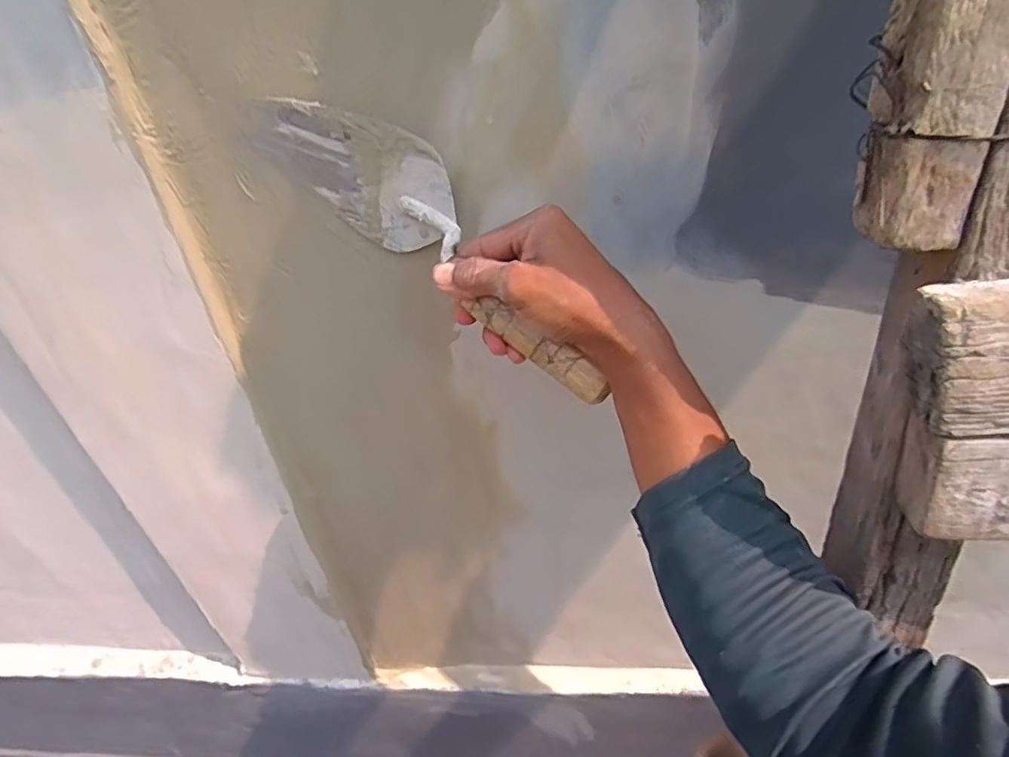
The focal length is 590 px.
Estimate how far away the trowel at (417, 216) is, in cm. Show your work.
Edges: (247, 118), (610, 390)
Real size ≈ 31.2 cm
Apparent size = sqrt((610 - 247)^2 + (390 - 118)^2) = 454 px
Depth = focal length * real size / apparent size = 590 * 31.2 / 454 = 40.5 cm
